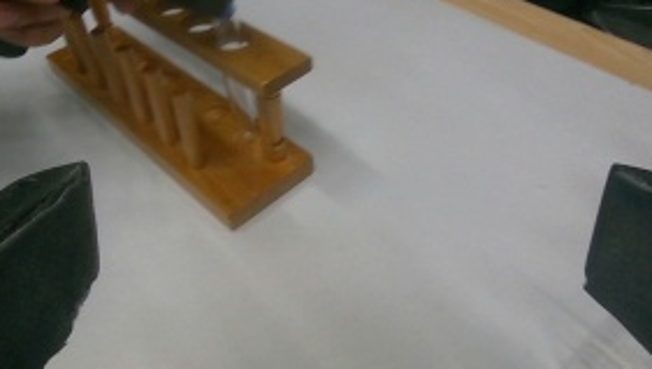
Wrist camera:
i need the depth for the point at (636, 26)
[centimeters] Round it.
Approximately 165 centimeters.

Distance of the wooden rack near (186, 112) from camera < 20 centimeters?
Nope.

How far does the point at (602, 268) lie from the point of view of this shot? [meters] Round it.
Approximately 0.09 meters.

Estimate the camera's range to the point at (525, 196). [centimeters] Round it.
Approximately 31 centimeters.

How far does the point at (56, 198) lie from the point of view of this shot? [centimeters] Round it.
Approximately 7 centimeters.

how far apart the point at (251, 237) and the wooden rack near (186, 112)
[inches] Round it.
Approximately 3 inches.

